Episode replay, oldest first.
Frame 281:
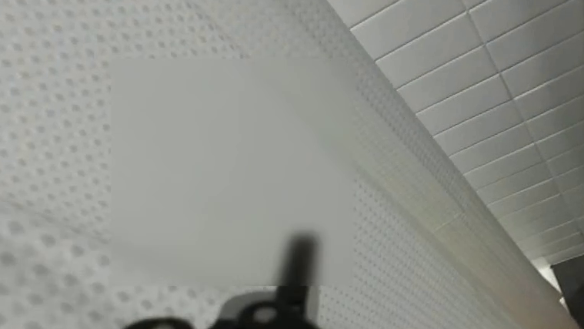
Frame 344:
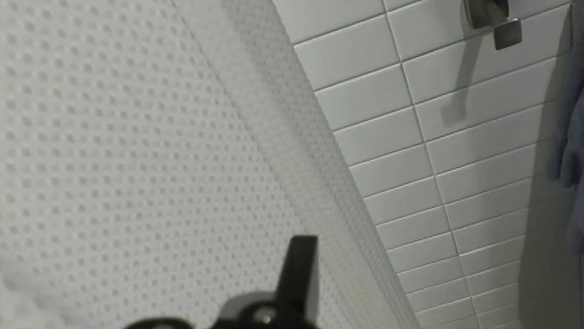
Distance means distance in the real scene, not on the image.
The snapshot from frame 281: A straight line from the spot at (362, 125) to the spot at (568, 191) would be 95 cm long.
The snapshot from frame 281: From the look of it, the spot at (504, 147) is 113 cm from the camera.
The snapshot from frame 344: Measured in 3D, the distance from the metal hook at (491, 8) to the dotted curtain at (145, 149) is 55 cm.
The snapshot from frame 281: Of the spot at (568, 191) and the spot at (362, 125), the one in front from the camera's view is the spot at (362, 125).
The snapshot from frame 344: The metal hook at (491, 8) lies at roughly 70 cm from the camera.
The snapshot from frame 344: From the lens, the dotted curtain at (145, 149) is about 31 cm away.
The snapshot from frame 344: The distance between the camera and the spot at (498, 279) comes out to 117 cm.
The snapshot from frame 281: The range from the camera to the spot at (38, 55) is 30 cm.
